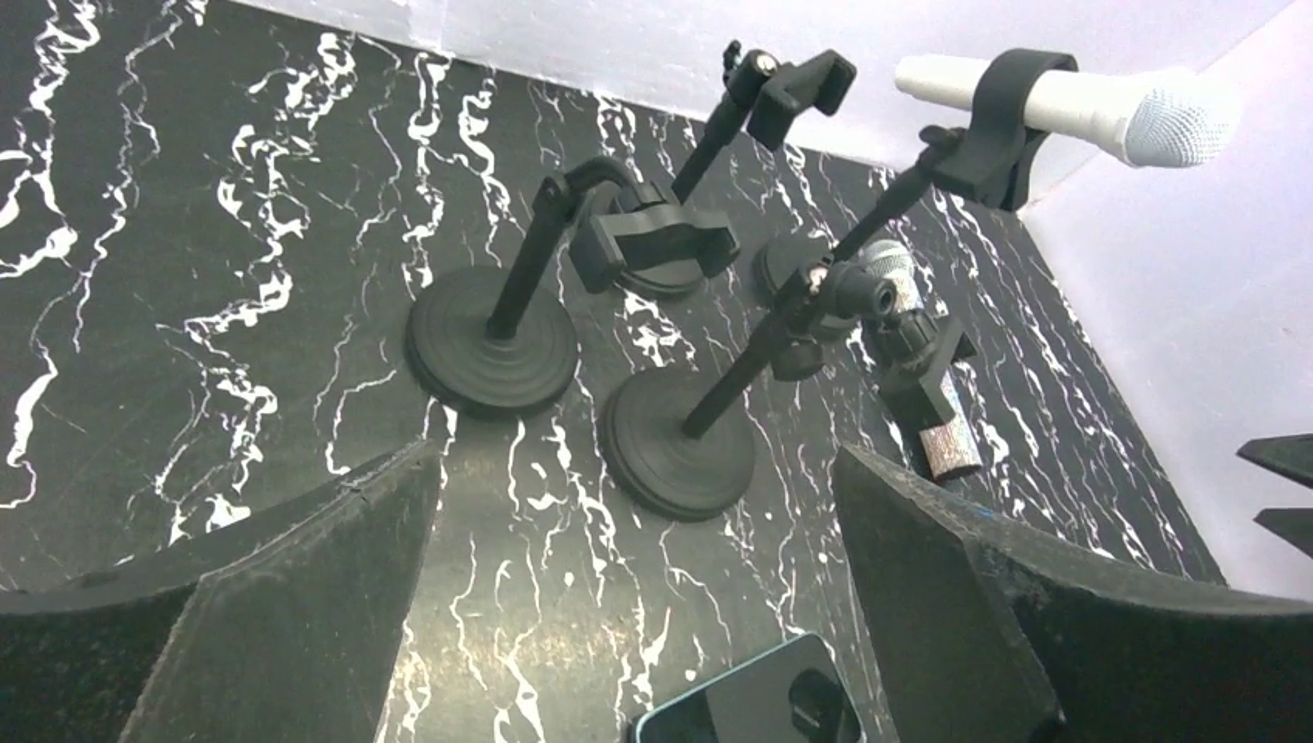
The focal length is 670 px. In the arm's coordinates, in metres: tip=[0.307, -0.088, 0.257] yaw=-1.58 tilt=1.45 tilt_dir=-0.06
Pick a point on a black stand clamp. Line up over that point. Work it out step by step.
Black stand clamp: at (490, 328)
Spot straight below the gripper: (430, 645)
Error right in the image ≈ 0.001 m
Error up in the image ≈ 0.185 m
Image right, in the arm's axes = (cos(yaw), sin(yaw)) = (cos(-1.58), sin(-1.58)) = (-0.009, -1.000)
Image up, in the arm's axes = (-sin(yaw), cos(yaw)) = (1.000, -0.009)
Move = error right × image right + error up × image up = 0.001 × (-0.009, -1.000) + 0.185 × (1.000, -0.009) = (0.185, -0.003) m
Target = tip + move = (0.307, -0.088) + (0.185, -0.003) = (0.492, -0.091) m
Distance to move = √(0.185² + (-0.003)²) = 0.185 m
Lined up before moving (within 0.02 m)? 0.185 ≥ 0.02, so no
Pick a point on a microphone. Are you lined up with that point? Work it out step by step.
Microphone: at (1155, 116)
Spot straight below the gripper: (430, 645)
Error right in the image ≈ 0.270 m
Error up in the image ≈ 0.229 m
Image right, in the arm's axes = (cos(yaw), sin(yaw)) = (cos(-1.58), sin(-1.58)) = (-0.009, -1.000)
Image up, in the arm's axes = (-sin(yaw), cos(yaw)) = (1.000, -0.009)
Move = error right × image right + error up × image up = 0.270 × (-0.009, -1.000) + 0.229 × (1.000, -0.009) = (0.227, -0.272) m
Target = tip + move = (0.307, -0.088) + (0.227, -0.272) = (0.534, -0.360) m
Distance to move = √(0.227² + (-0.272)²) = 0.354 m
Lined up (within 0.02 m)? 0.354 ≥ 0.02, so no
